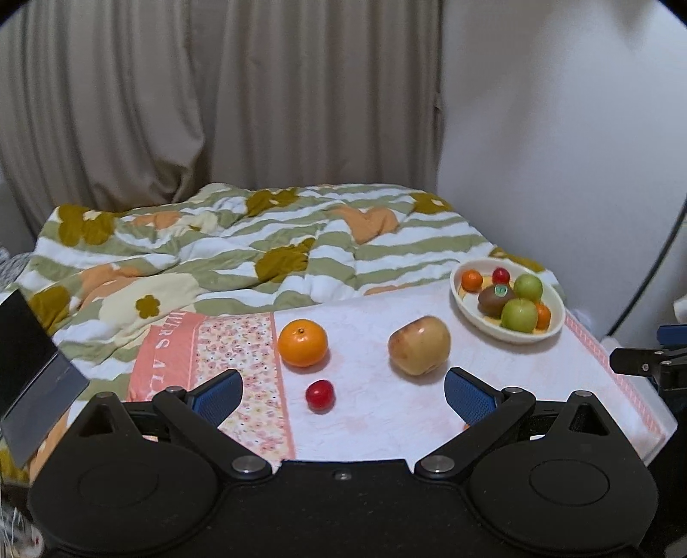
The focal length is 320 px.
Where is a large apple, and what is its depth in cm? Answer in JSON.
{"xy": [421, 345], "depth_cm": 33.7}
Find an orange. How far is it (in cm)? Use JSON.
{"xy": [301, 344], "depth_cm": 35.9}
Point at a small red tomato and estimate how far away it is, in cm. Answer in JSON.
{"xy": [320, 392], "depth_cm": 32.7}
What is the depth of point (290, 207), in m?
1.178
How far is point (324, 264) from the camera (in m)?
0.799
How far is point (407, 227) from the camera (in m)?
1.067
